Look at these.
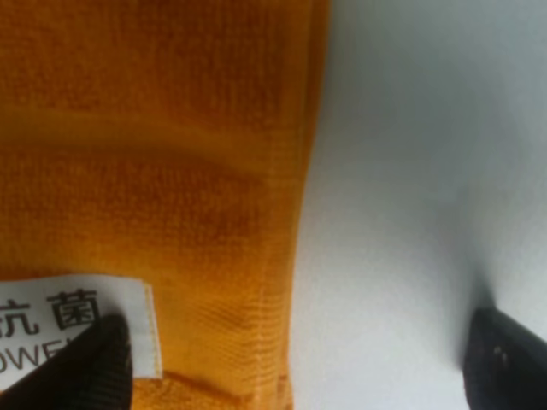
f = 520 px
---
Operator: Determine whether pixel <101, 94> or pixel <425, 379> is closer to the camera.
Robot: pixel <101, 94>
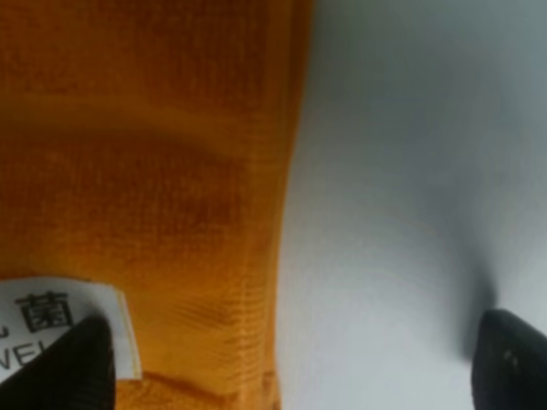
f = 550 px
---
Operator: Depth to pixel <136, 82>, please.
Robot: 10.8 centimetres
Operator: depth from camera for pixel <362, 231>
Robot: 12.3 centimetres
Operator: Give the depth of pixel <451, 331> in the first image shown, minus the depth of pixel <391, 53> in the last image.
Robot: 2.1 centimetres
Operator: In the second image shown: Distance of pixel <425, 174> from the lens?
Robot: 11.5 centimetres
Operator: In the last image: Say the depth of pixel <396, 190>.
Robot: 11.7 centimetres
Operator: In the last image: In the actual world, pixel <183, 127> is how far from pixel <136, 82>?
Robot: 1.3 centimetres
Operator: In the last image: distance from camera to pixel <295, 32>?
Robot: 10.7 centimetres
